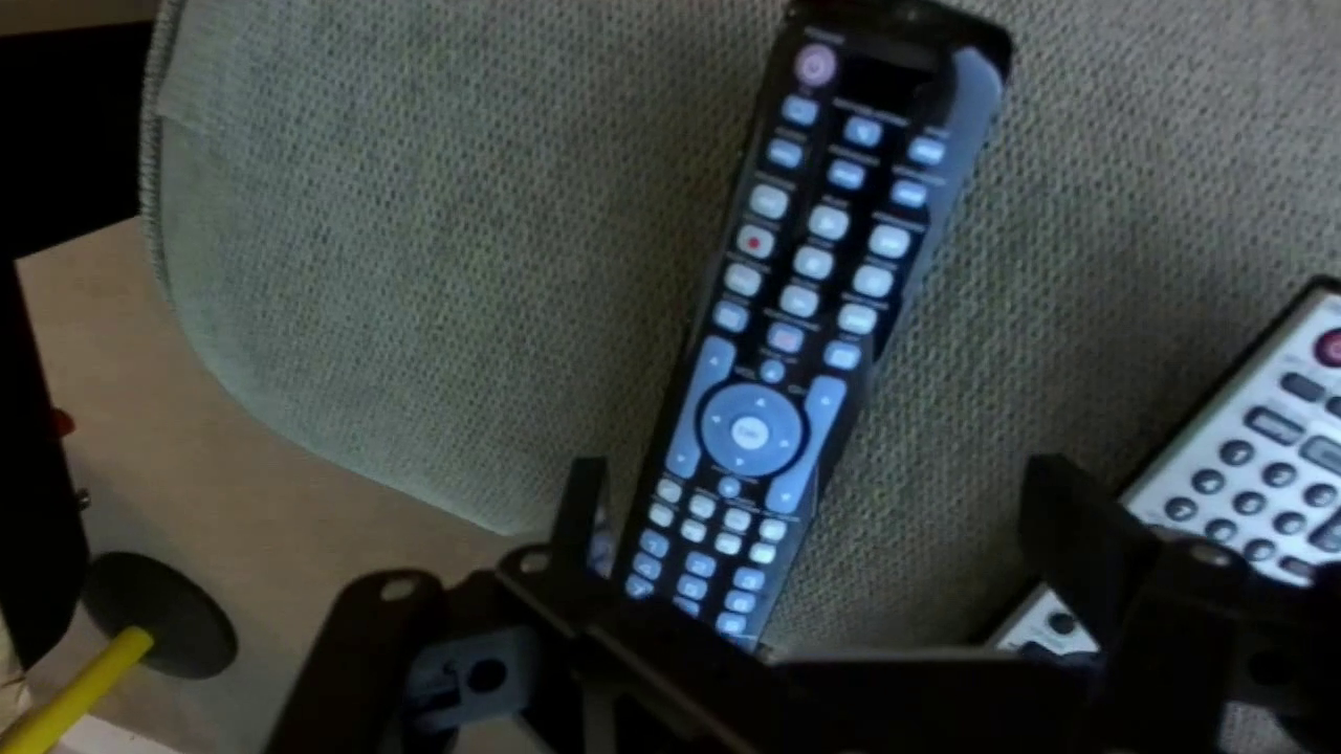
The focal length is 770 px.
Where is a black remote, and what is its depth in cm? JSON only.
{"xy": [882, 90], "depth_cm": 16.3}
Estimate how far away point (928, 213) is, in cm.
17.0
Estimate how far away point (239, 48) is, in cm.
22.5
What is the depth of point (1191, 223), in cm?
19.7
